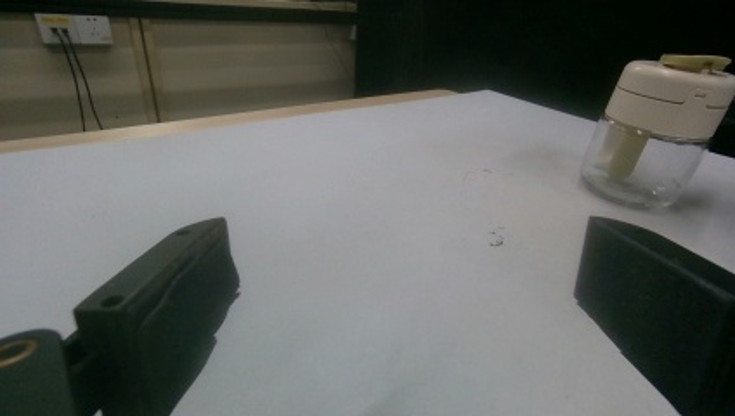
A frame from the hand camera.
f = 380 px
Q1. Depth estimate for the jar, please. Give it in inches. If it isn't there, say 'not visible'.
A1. 12 in.

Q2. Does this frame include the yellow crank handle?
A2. No.

